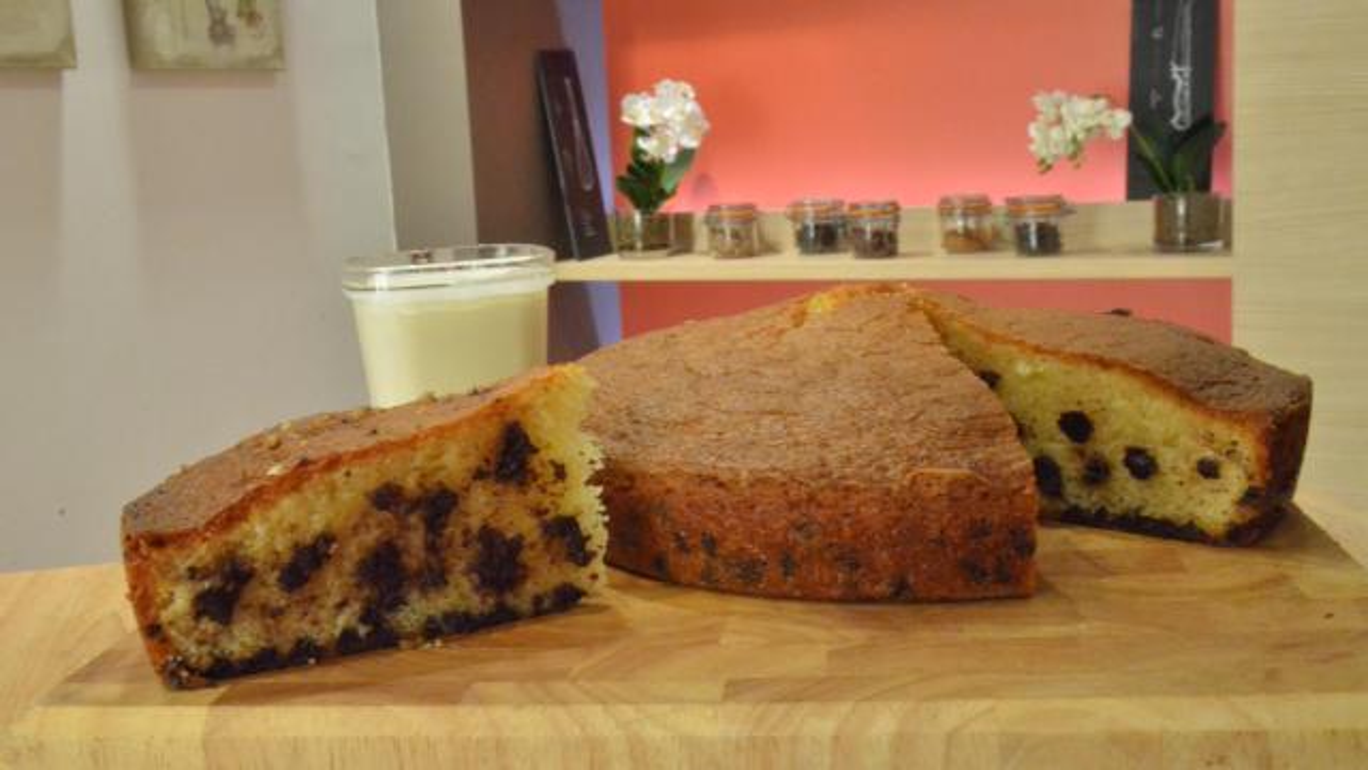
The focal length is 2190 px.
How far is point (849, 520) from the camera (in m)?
0.653
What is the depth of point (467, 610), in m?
0.647
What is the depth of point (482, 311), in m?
0.813
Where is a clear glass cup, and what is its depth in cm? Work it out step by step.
Location: (449, 317)
Edges: (358, 336), (546, 296)
Size in pixels = √((546 − 358)² + (336 − 296)²) = 192 px
True size ≈ 7.2 cm
Depth = focal length × true size / size in pixels = 2190 × 7.2 / 192 = 82.1 cm
